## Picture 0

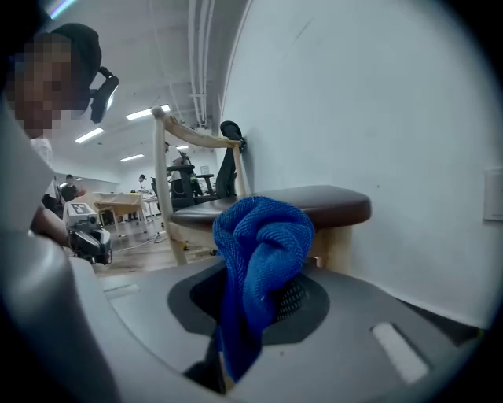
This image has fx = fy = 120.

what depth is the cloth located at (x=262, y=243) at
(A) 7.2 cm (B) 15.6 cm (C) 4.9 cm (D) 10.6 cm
(A)
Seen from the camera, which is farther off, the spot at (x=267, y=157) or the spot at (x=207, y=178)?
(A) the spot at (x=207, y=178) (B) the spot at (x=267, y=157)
(A)
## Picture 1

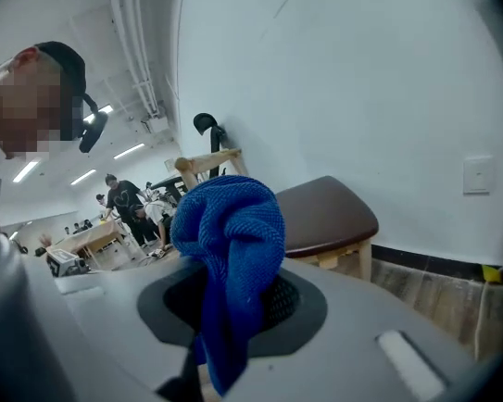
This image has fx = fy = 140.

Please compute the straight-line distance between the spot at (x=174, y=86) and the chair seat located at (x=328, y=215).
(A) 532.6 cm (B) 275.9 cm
(B)
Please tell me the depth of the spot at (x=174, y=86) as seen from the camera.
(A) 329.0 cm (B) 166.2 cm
(B)
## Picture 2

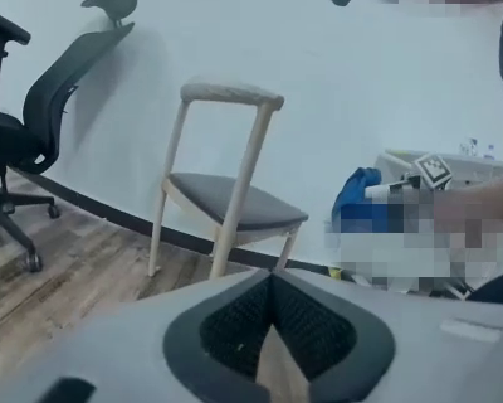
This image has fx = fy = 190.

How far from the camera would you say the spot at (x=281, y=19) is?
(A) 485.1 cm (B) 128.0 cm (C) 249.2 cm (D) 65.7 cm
(D)
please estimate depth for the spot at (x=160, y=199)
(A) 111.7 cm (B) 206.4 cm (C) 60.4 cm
(C)
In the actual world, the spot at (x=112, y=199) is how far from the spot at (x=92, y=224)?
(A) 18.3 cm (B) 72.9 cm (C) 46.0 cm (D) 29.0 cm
(A)
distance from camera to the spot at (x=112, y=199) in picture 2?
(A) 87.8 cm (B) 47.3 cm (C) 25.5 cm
(A)
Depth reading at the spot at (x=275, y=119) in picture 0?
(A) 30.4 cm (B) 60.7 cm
(B)
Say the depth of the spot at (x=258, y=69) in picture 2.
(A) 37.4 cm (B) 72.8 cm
(B)
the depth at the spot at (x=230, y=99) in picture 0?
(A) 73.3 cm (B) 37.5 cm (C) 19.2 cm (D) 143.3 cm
(D)
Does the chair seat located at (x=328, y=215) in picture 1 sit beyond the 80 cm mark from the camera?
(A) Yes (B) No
(B)
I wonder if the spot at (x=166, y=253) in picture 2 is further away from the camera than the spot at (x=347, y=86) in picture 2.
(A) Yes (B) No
(A)
